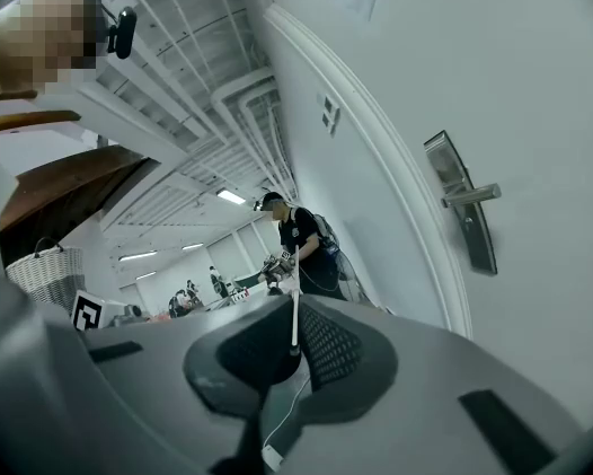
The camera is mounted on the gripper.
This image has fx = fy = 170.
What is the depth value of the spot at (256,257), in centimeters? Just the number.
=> 474.1
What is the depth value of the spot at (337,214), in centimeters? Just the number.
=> 170.3
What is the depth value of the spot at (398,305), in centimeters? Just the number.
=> 113.9
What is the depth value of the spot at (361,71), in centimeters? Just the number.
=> 32.6
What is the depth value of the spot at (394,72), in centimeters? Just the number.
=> 24.4
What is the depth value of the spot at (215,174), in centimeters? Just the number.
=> 258.6
